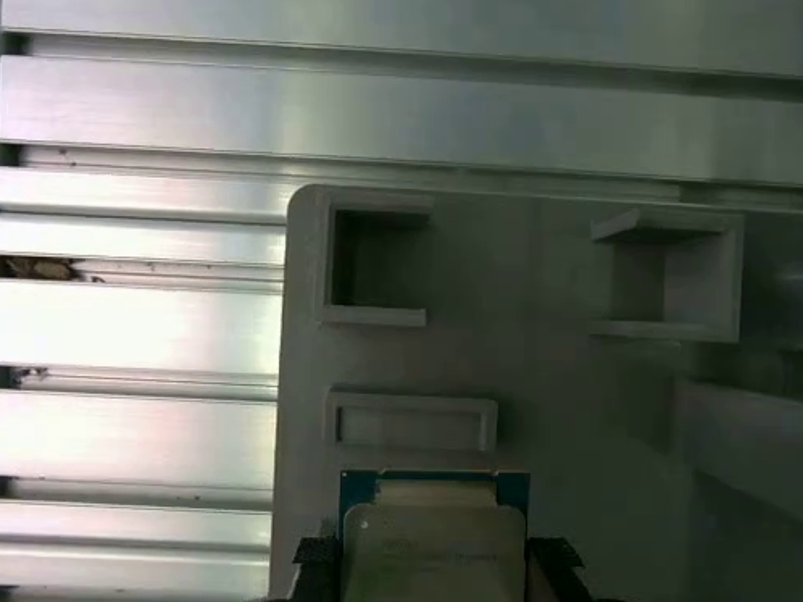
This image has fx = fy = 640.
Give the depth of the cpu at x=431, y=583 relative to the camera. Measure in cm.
Maybe 14.2 cm.
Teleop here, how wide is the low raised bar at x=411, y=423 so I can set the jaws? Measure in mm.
roughly 18 mm
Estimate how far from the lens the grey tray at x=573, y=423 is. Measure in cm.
Somewhere near 22.6 cm.
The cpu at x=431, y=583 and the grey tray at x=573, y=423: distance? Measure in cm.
Best guess: 10.2 cm.
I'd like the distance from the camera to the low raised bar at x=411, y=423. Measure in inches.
That's 8.3 in.
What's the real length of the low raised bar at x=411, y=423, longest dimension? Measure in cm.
Probably 5.7 cm.
